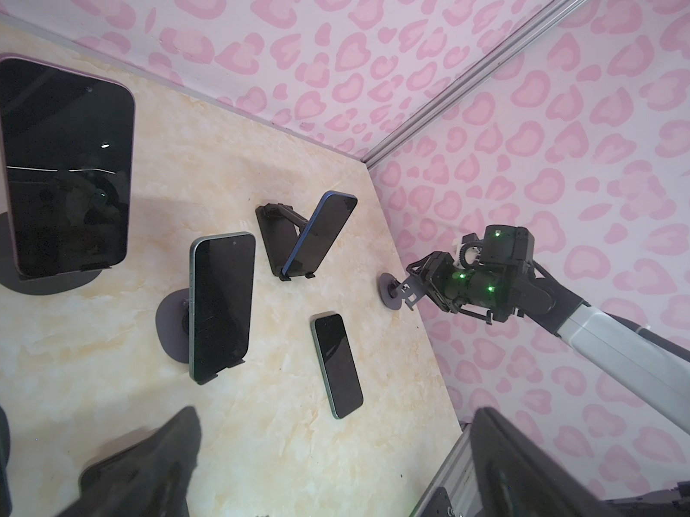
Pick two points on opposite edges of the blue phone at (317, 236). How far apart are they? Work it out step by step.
Actual size ~ 14.6 cm
Edge pixels: (293, 276), (344, 193)
Apparent size = sqrt((344 - 293)**2 + (276 - 193)**2) = 97 px
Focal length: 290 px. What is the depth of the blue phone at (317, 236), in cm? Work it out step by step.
Distance = focal length * actual size / apparent size = 290 * 14.6 / 97 = 43.6 cm
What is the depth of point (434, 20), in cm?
53.8
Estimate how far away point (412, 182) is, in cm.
81.9
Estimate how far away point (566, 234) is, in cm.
60.9
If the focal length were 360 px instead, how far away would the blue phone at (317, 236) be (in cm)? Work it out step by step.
Distance = focal length * actual size / apparent size = 360 * 14.6 / 97 = 54.2 cm
